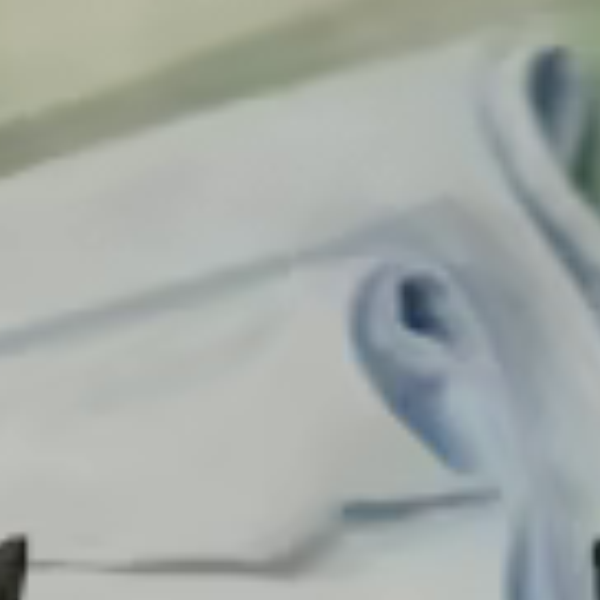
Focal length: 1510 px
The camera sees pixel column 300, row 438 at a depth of 28.1 centimetres.
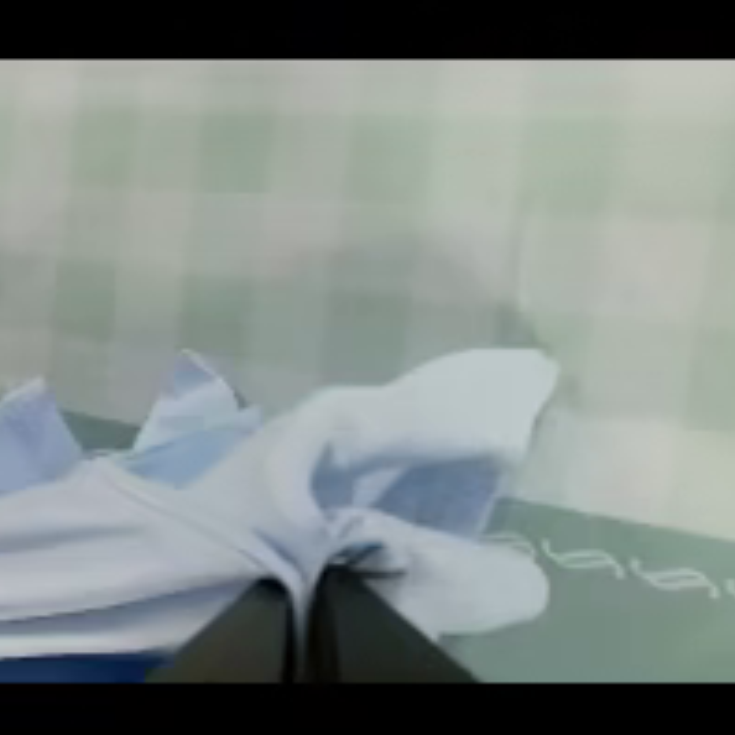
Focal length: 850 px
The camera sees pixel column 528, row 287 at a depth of 38.2 centimetres.
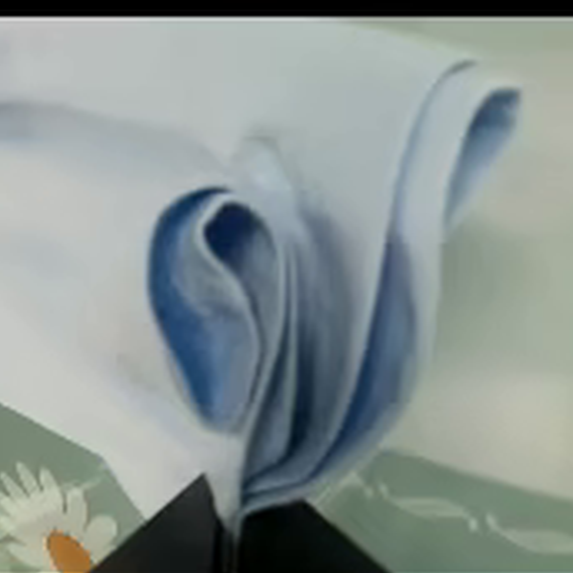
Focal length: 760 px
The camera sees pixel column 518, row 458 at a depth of 22.1 centimetres.
